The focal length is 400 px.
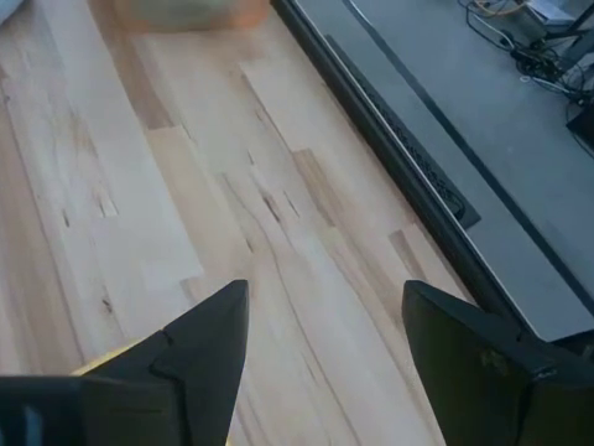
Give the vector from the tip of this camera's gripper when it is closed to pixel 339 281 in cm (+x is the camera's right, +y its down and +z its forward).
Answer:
(2.8, 3.2, 23.8)

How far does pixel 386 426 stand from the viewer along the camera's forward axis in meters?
0.297

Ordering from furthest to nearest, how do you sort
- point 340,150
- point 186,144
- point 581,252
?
1. point 581,252
2. point 340,150
3. point 186,144

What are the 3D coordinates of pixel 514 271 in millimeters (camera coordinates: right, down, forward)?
(860, 194, 1593)

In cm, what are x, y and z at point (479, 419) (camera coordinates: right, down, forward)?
(3.3, 3.5, 7.2)

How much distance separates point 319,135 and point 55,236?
0.269m

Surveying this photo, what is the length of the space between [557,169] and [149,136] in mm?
2272

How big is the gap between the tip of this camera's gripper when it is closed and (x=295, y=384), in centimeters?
20.8

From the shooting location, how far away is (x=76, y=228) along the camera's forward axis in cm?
29.9

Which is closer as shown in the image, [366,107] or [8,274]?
[8,274]

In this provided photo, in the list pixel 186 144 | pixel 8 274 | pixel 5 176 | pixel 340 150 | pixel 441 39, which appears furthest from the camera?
pixel 441 39

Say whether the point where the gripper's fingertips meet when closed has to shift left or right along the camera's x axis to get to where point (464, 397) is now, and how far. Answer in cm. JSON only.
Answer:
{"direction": "right", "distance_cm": 2.3}

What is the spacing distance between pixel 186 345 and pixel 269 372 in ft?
0.789

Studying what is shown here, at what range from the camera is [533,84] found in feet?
8.090

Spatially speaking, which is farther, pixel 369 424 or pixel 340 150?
pixel 340 150

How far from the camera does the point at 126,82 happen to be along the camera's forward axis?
388 millimetres

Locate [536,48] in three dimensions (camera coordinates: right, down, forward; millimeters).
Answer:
(1586, -1152, 2662)

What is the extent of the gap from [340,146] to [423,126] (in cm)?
160.9

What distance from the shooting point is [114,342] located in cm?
26.8

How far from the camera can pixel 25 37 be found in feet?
1.237

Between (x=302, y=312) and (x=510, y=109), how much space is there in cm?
235.8

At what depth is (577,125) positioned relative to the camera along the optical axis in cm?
230.2

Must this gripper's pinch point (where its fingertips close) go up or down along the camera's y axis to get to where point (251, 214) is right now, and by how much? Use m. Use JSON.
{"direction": "up", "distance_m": 0.026}

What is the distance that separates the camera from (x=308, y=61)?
49.4 centimetres

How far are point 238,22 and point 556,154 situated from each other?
2.209 metres

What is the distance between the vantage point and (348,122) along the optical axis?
1.501 feet

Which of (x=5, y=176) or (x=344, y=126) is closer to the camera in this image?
(x=5, y=176)
